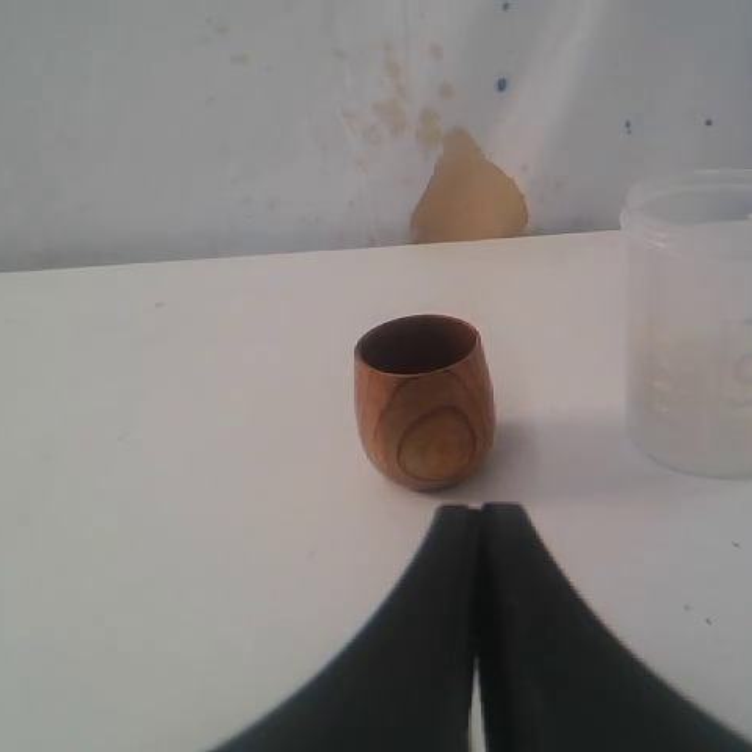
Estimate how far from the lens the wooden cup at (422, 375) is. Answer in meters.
0.369 meters
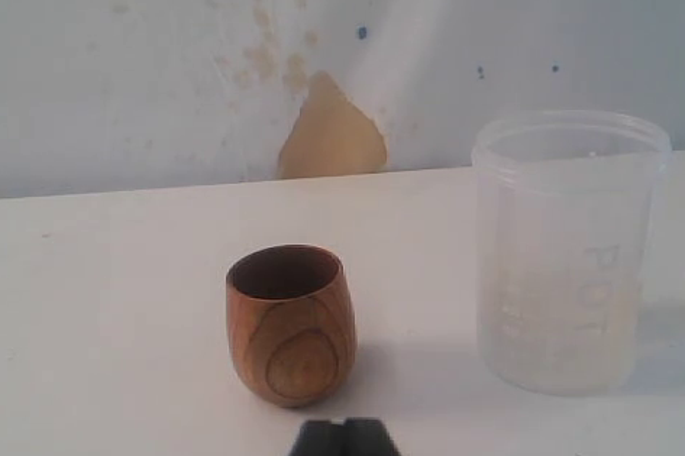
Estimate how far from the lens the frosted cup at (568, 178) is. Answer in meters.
0.347 meters
